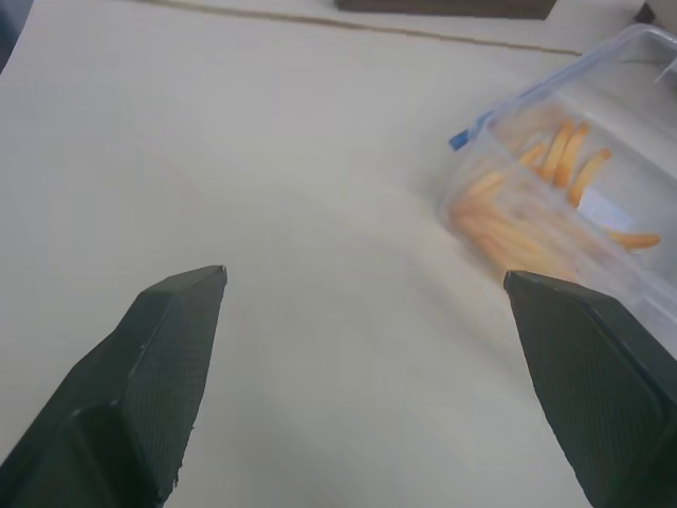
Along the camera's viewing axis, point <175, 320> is 3 in out.
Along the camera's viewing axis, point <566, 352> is 3 in out.
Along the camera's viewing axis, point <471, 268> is 8 in out.
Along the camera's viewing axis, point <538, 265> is 8 in out.
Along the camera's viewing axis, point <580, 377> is 3 in out.
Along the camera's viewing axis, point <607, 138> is 11 in out.
